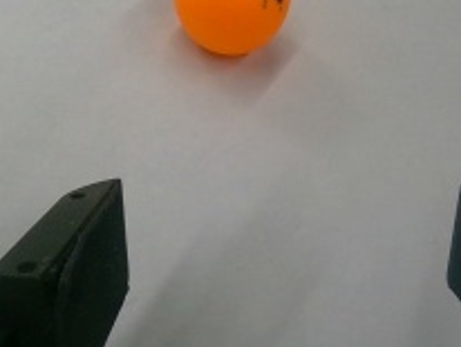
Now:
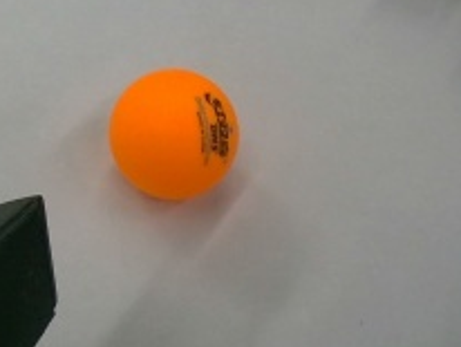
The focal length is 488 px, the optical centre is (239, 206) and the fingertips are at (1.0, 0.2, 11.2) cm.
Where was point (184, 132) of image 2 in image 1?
out of view
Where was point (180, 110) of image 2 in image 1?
out of view
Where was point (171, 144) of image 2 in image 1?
out of view
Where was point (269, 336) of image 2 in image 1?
[324, 171]
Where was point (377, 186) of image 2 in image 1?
[417, 55]
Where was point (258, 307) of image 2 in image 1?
[310, 147]
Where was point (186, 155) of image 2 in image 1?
[246, 1]
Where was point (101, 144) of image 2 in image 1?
[166, 13]
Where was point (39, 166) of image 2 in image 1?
[110, 37]
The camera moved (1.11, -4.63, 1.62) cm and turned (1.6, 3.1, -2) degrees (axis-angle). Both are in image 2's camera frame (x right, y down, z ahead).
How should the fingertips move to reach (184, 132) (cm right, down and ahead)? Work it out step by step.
In image 1: out of view, so can't triangulate
Depth by eye ≈ 13.6 cm
Right of the camera = (x − centre x) × depth / focal length = (184 − 239) × 13.6 / 488 = -1.5 cm
Down from the camera = (y − centre y) × depth / focal length = (132 − 206) × 13.6 / 488 = -2.1 cm
From the fingertips = (right, down, depth) − fingertips = (-1.5, -2.1, 13.6) − (1.0, 0.2, 11.2) = (-2.5, -2.3, 2.4) cm
Between the fingers? no
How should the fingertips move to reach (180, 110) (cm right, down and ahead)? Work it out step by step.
In image 1: out of view, so can't triangulate
Depth by eye ≈ 13.6 cm
Right of the camera = (x − centre x) × depth / focal length = (180 − 239) × 13.6 / 488 = -1.6 cm
Down from the camera = (y − centre y) × depth / focal length = (110 − 206) × 13.6 / 488 = -2.7 cm
From the fingertips = (right, down, depth) − fingertips = (-1.6, -2.7, 13.6) − (1.0, 0.2, 11.2) = (-2.6, -2.9, 2.4) cm
Between the fingers? no
